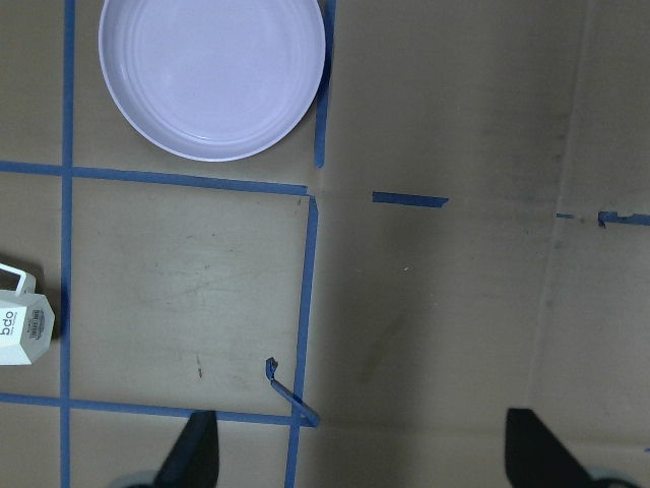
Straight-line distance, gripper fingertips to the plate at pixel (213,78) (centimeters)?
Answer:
36.8 centimeters
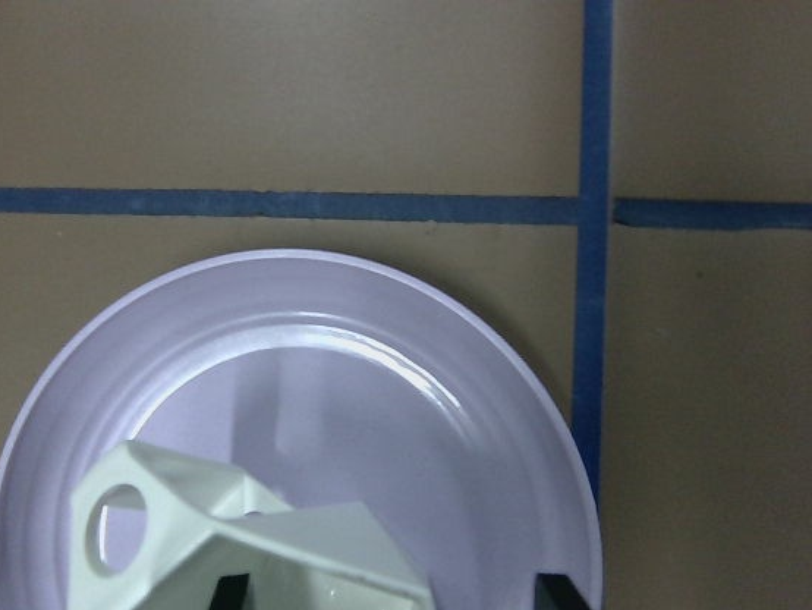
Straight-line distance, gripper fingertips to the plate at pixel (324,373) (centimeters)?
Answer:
9.5 centimeters
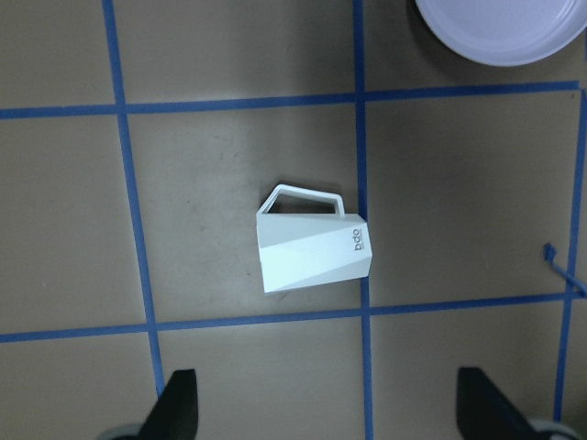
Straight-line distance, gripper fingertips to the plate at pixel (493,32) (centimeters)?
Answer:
40.1 centimeters
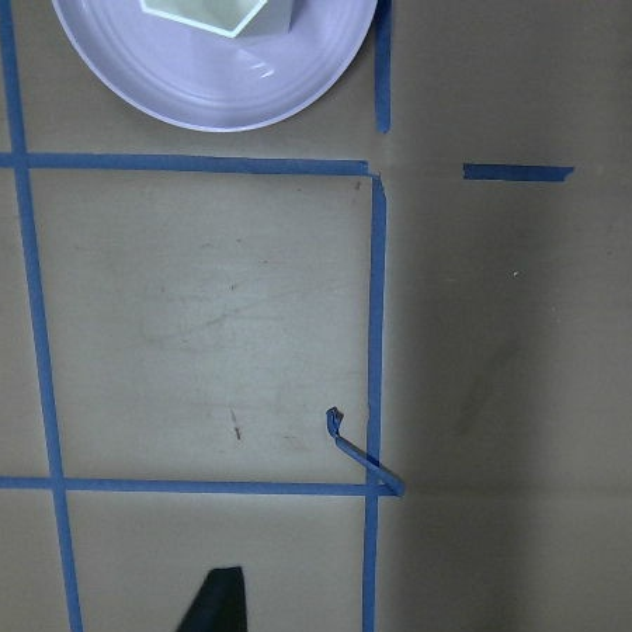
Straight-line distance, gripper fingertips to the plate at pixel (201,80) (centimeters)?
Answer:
36.3 centimeters
